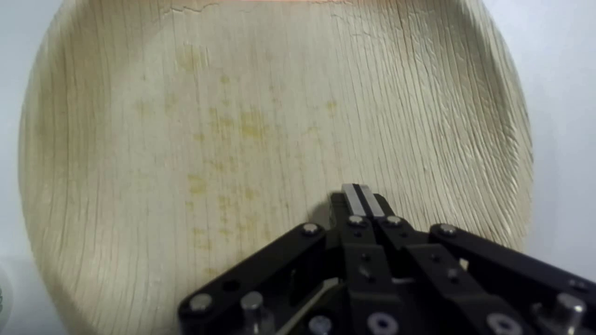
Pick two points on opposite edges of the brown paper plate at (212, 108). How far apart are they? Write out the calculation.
Real span ≈ 25.0 cm
Edge pixels: (20, 167), (530, 167)
Span in pixels = 530 − 20 = 510 px
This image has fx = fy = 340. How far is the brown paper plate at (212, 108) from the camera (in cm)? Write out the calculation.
Depth = focal length × real span ÷ span in pixels = 340 × 25.0 ÷ 510 = 16.7 cm
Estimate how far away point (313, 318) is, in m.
0.088
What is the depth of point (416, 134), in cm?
17.9
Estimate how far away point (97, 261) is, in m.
0.173
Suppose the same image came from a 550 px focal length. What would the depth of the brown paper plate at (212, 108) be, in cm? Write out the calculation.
Depth = focal length × real span ÷ span in pixels = 550 × 25.0 ÷ 510 = 27.0 cm
